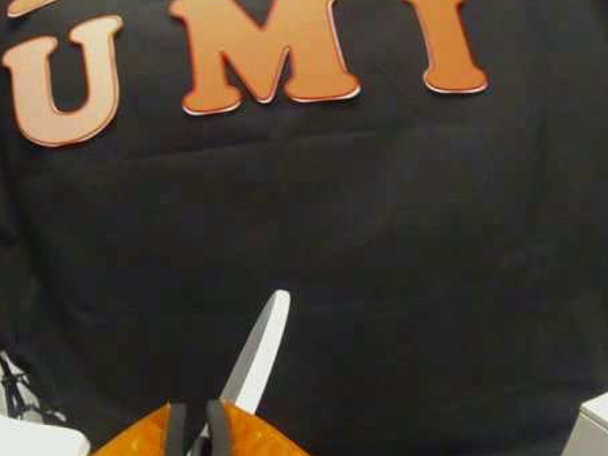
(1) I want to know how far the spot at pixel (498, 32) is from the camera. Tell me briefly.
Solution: About 932 millimeters from the camera.
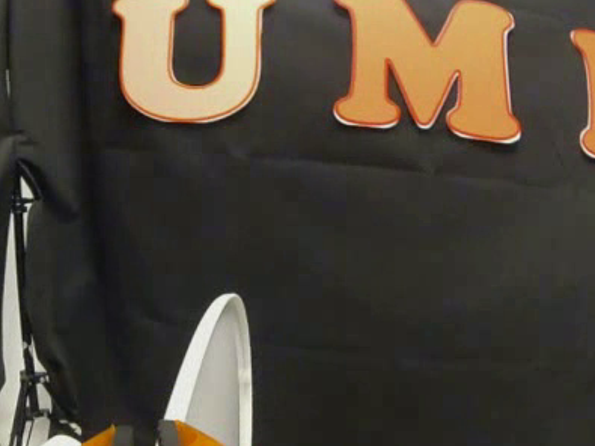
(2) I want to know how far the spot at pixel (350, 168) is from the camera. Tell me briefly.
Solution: About 975 millimeters from the camera.
